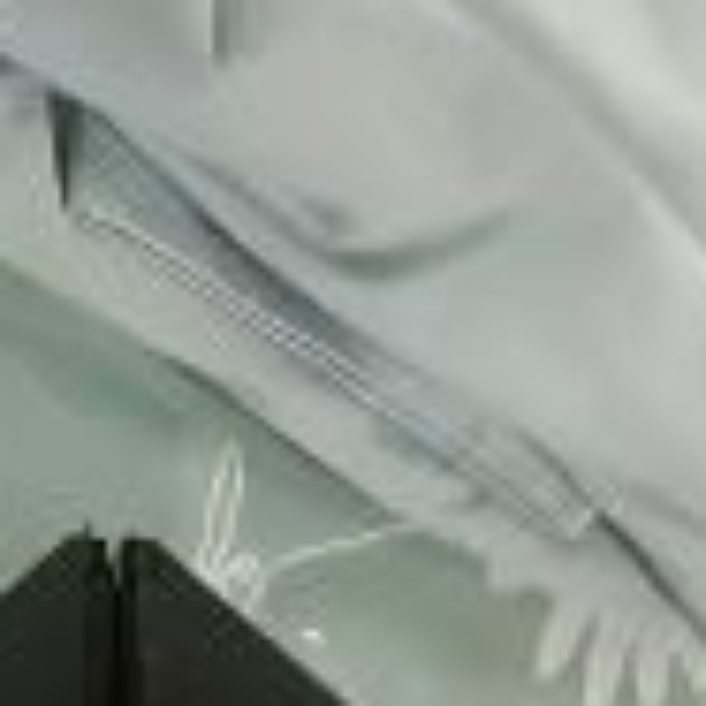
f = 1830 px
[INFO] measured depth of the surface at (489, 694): 0.438m
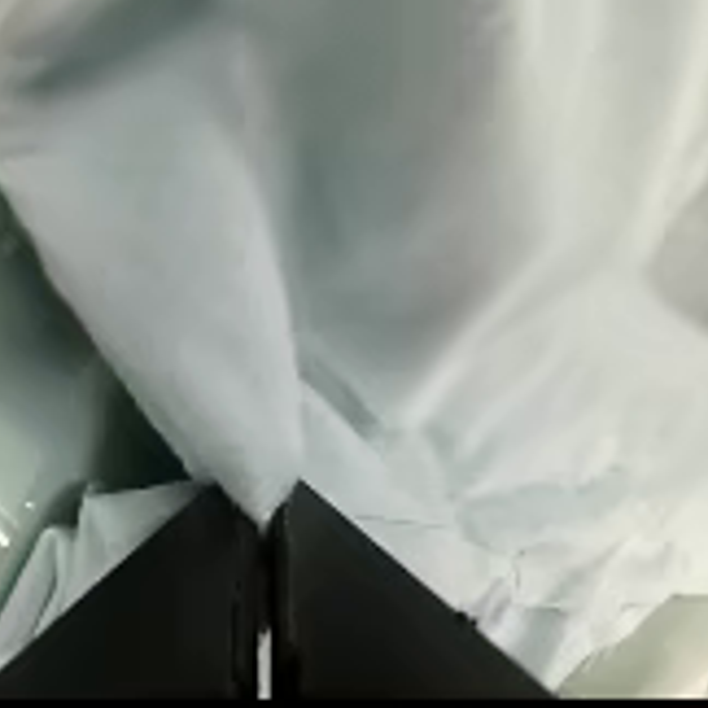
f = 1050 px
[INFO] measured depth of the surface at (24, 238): 0.157m
